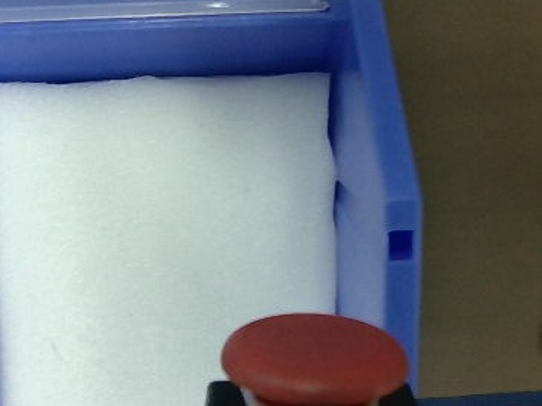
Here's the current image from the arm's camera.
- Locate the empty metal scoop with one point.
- Not found.
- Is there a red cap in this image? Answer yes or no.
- Yes.
